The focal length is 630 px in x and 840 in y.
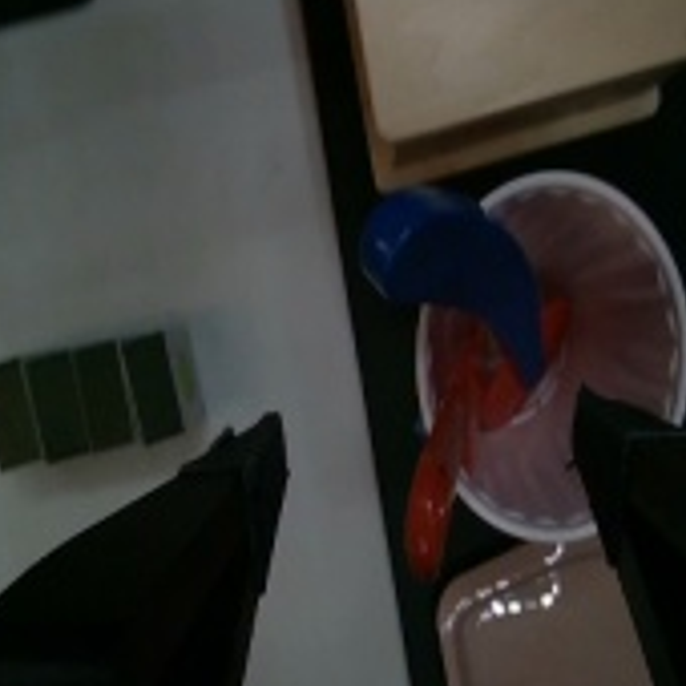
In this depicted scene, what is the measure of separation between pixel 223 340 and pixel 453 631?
0.567 feet

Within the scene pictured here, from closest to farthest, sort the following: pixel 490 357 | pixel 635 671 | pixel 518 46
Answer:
pixel 518 46, pixel 490 357, pixel 635 671

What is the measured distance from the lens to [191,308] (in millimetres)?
344

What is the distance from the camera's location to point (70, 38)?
34.2 cm

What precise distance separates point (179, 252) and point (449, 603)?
204 millimetres

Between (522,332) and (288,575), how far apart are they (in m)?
0.167

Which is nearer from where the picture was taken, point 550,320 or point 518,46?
point 518,46

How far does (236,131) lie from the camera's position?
1.116 feet

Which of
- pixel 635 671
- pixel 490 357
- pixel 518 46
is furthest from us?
pixel 635 671

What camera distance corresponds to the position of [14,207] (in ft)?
1.136

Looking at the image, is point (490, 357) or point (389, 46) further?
point (490, 357)

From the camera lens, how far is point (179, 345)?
1.123 feet

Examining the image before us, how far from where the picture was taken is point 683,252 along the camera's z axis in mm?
333

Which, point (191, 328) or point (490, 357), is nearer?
point (490, 357)

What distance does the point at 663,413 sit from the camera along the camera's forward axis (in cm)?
23.5

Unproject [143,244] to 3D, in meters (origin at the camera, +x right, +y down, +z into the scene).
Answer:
(-0.105, -0.039, 0.344)

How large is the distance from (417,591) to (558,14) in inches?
8.99

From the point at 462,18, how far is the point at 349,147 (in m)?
0.112

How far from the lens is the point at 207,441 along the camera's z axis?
13.62 inches

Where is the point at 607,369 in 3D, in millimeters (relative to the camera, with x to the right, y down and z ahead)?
(121, 9, 279)

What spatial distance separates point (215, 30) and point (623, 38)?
20.6 centimetres

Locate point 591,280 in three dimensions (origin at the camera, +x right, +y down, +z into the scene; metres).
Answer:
(0.113, -0.021, 0.280)

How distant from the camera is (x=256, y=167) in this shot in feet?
1.117
